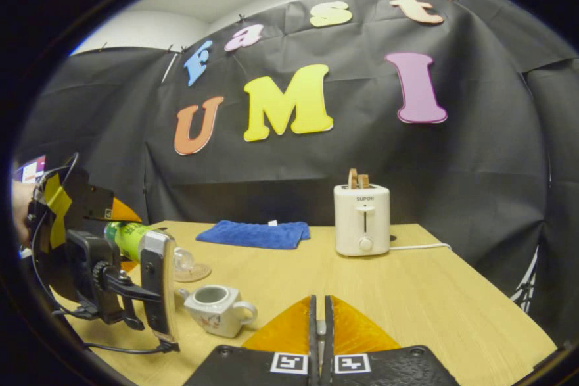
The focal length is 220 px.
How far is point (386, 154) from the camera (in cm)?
63.1
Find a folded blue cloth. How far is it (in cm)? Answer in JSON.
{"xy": [253, 233], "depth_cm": 64.1}
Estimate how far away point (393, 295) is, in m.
0.302
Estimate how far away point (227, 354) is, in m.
0.067
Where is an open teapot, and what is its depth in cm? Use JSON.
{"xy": [215, 308], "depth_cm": 19.7}
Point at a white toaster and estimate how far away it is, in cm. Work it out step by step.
Position in the image: (362, 228)
Edges: (334, 220), (389, 219)
Size in the image = √((389 − 334)² + (220 − 219)²) = 55 px
Real size ≈ 12.0 cm
Depth = focal length × real size / size in the image = 220 × 12.0 / 55 = 48.0 cm
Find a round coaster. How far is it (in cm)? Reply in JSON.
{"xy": [195, 271], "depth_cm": 39.3}
